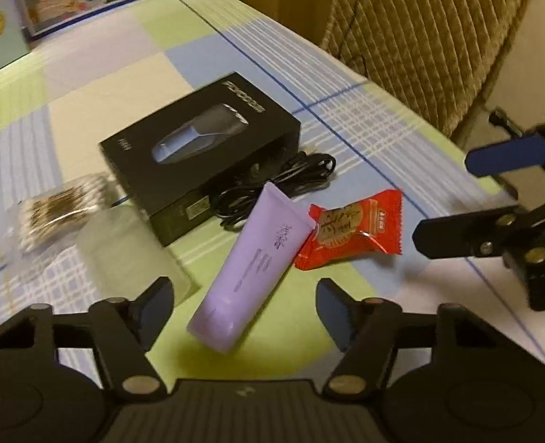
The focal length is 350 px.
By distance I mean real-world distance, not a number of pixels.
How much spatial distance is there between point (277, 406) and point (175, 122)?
0.213 metres

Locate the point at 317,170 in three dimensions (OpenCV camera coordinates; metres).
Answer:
(0.033, -0.036, 0.251)

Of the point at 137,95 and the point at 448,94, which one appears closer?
the point at 137,95

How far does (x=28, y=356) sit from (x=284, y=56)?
36.6cm

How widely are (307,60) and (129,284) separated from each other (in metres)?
0.286

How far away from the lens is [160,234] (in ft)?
0.710

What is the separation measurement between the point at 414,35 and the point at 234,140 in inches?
24.14

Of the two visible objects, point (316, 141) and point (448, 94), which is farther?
point (448, 94)

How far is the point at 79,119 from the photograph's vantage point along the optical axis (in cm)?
29.3

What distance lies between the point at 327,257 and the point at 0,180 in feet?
0.956

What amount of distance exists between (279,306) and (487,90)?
68.3 cm

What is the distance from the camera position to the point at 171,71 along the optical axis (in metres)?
0.333

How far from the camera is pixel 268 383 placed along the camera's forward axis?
0.064m

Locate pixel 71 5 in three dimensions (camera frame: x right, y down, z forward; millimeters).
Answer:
(-288, -312, 380)

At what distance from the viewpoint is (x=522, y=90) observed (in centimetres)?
57.0

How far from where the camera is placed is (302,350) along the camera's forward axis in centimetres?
19.8

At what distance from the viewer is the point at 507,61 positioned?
557 mm

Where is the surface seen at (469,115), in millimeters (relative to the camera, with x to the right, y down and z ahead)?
(455, -231, 688)

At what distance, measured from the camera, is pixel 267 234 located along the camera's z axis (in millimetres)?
215

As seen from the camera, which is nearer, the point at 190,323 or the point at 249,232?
the point at 190,323

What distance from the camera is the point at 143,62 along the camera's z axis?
343 millimetres

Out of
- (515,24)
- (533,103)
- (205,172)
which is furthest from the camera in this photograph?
(533,103)

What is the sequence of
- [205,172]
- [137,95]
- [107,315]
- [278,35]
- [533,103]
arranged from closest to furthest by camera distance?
[107,315] < [205,172] < [137,95] < [278,35] < [533,103]
